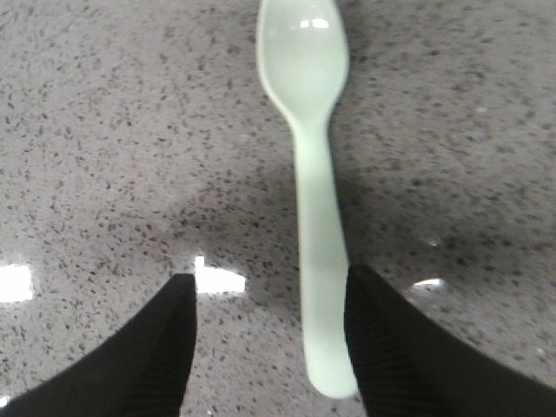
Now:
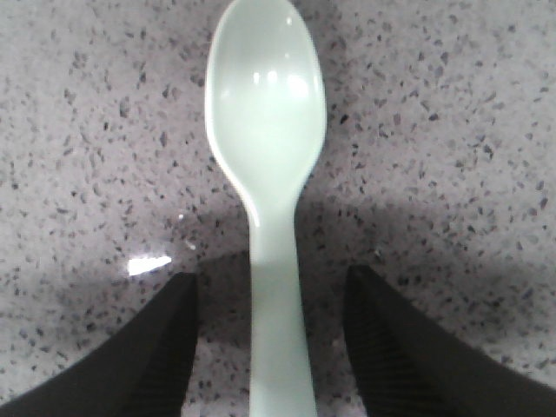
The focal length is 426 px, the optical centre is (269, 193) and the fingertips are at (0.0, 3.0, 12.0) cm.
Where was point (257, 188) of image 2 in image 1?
[298, 114]
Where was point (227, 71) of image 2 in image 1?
[273, 17]
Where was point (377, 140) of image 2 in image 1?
[390, 73]
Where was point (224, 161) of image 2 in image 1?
[271, 89]
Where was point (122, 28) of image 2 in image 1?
[198, 6]
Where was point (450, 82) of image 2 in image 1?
[445, 25]
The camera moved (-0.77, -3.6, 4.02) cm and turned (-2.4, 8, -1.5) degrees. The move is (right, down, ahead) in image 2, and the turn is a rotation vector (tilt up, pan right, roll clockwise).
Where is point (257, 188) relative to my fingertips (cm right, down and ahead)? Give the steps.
Match in image 1: (298, 114)
Lens distortion: small
With the camera's turn undone = (298, 114) rotated by (2.4, -8, 1.5) degrees = (241, 95)
Disparity in y = 95 − 188 = -93 px
Pixels from centre = 95 − 193 = -98 px
Depth = (focal length × move down − pixels from centre × move ahead) ÷ disparity = (426 × (-3.6) − (-98) × 4.02) ÷ (-93) = (-1533.6 − (-393.96)) ÷ (-93) = -1139.64 ÷ (-93) = 12.3 cm
Right of the camera = (x − centre x) × depth ÷ focal length = (257 − 269) × 12.3 ÷ 426 = -0.3 cm
Down from the camera = (y − centre y) × depth ÷ focal length = (188 − 193) × 12.3 ÷ 426 = -0.1 cm
From the fingertips = (right, down, depth) − fingertips = (-0.3, -0.1, 12.3) − (0.0, 3.0, 12.0) = (-0.3, -3.1, 0.3) cm
Would the fingertips close on that exact spot? no
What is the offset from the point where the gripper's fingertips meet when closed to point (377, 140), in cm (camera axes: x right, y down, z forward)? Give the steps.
Match in image 1: (390, 73)
Lens distortion: small
With the camera's turn undone = (390, 73) rotated by (2.4, -8, 1.5) degrees = (332, 60)
Disparity in y = 60 − 140 = -80 px
Pixels from centre = 60 − 193 = -133 px
Depth = (focal length × move down − pixels from centre × move ahead) ÷ disparity = (426 × (-3.6) − (-133) × 4.02) ÷ (-80) = (-1533.6 − (-534.66)) ÷ (-80) = -998.94 ÷ (-80) = 12.5 cm
Right of the camera = (x − centre x) × depth ÷ focal length = (377 − 269) × 12.5 ÷ 426 = 3.2 cm
Down from the camera = (y − centre y) × depth ÷ focal length = (140 − 193) × 12.5 ÷ 426 = -1.6 cm
From the fingertips = (right, down, depth) − fingertips = (3.2, -1.6, 12.5) − (0.0, 3.0, 12.0) = (3.2, -4.6, 0.5) cm
Would the fingertips close on that exact spot? no
